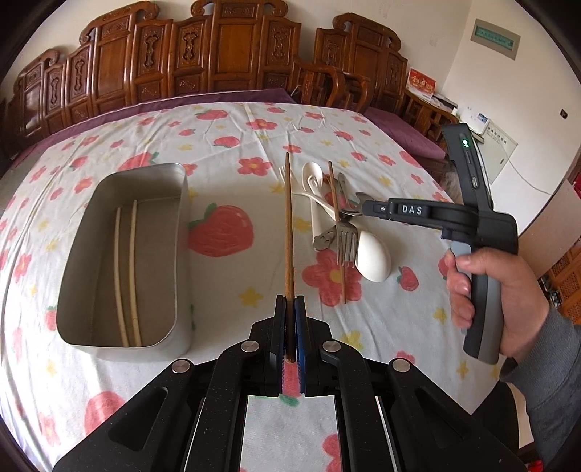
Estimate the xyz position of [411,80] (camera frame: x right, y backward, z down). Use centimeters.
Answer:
(88.0, -110.0, -120.9)

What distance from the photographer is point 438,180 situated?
1.101 metres

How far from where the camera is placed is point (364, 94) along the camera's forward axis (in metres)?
0.669

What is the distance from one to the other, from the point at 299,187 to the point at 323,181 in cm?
4.1

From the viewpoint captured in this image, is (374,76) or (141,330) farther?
(374,76)

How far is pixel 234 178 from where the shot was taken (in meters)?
0.308

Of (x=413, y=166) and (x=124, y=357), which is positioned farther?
(x=413, y=166)

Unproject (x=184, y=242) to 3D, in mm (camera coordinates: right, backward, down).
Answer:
(-103, -201, -4)

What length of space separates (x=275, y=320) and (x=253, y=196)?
0.725 feet

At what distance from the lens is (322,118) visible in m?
0.532

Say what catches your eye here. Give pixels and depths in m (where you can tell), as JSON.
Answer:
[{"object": "metal fork", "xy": [346, 240], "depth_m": 0.242}, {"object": "strawberry-and-flower tablecloth", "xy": [231, 126], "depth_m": 0.415}, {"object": "brown chopstick", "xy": [289, 225]}, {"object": "metal tin", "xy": [182, 232]}]

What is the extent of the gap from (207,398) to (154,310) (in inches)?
6.41

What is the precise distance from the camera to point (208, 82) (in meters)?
0.885

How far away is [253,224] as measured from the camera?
25.9 cm

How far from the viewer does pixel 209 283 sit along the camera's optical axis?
8.09 inches

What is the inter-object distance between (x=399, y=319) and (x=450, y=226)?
12.2 centimetres

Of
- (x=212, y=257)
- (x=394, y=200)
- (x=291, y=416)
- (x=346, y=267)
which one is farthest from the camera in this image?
(x=346, y=267)

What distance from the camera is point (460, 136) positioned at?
0.130 meters
